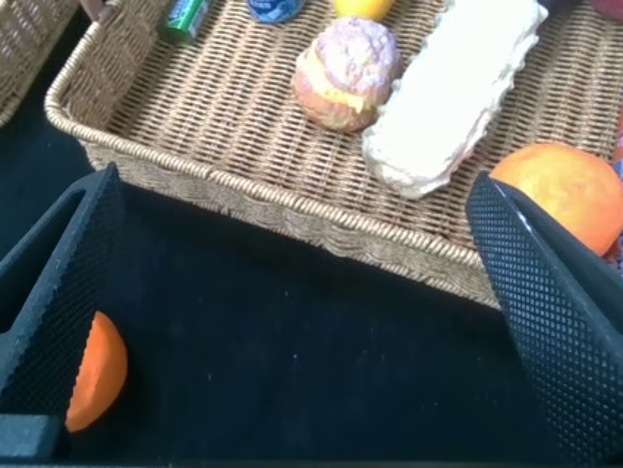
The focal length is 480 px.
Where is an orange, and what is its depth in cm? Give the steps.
Position in the image: (94, 371)
Edges: (86, 427), (115, 327)
Apparent span = sqrt((115 - 86)^2 + (427 - 327)^2) = 104 px
Actual span ≈ 5.9 cm
Depth = focal length * actual span / apparent span = 480 * 5.9 / 104 = 27.2 cm
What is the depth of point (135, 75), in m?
0.393
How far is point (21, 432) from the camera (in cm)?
6.1
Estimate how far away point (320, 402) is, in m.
0.286
